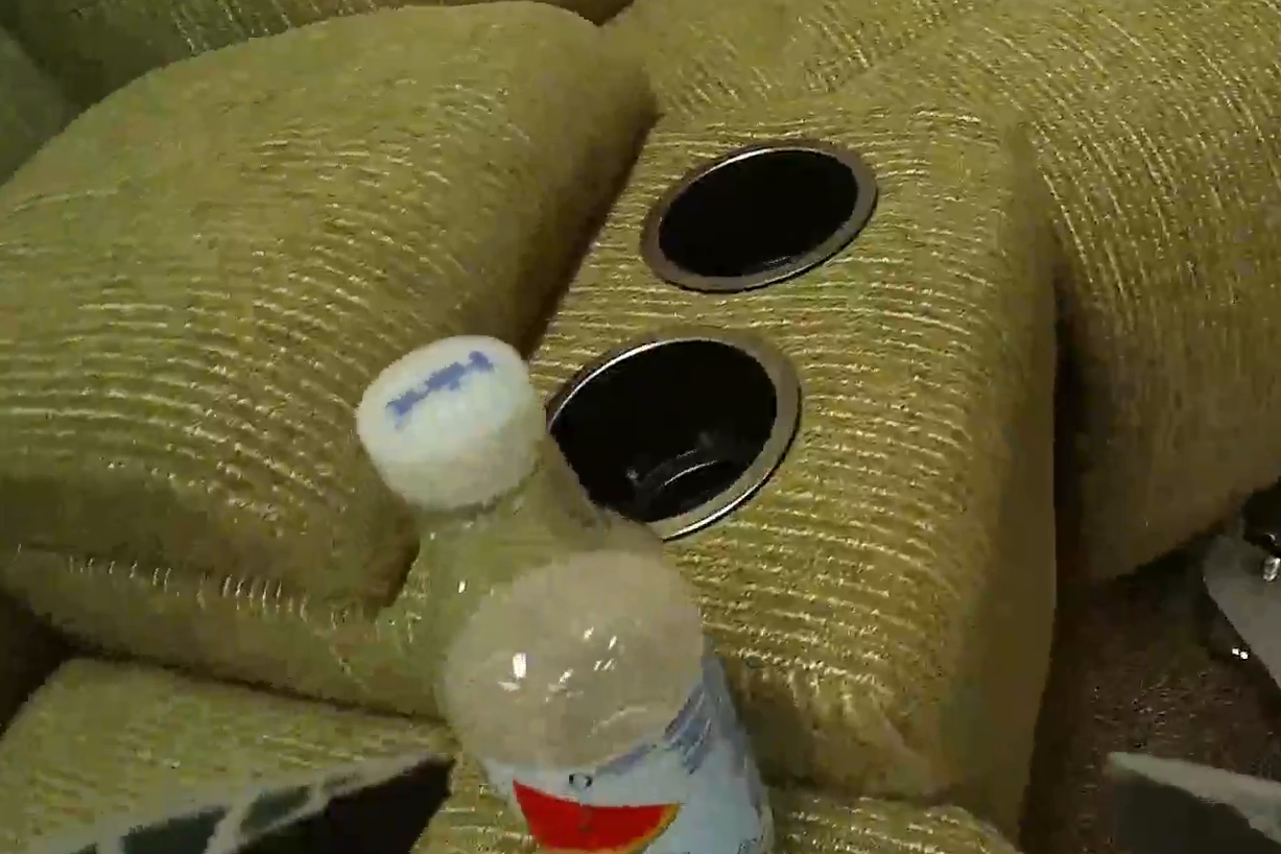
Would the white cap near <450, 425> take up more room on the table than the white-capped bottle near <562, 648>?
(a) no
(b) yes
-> a
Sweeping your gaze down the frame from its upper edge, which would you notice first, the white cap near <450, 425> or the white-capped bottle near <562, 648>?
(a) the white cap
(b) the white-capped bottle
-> a
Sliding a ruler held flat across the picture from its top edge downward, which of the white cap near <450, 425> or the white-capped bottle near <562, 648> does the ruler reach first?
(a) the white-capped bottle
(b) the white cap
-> b
